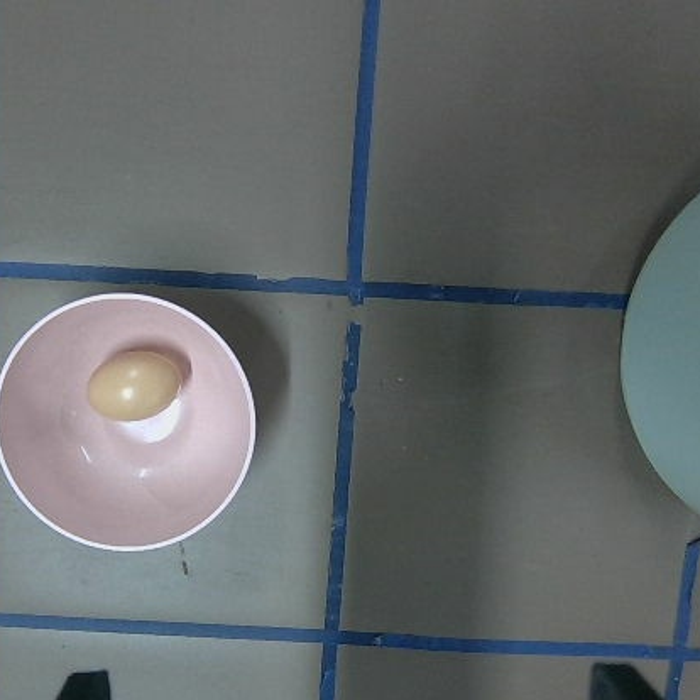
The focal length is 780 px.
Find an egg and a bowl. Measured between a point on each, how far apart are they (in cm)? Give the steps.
Egg: pixel (131, 386), depth ≈ 46.9 cm
Bowl: pixel (127, 501), depth ≈ 48.9 cm
Difference across the image ≈ 7.1 cm
Depth difference = 48.9 - 46.9 = 2.0 cm
Straight-line distance = √(difference across the image² + depth difference²) = √(7.1² + 2.0²) = 7.4 cm
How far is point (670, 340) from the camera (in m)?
0.393
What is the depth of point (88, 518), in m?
0.465
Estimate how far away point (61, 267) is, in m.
0.494
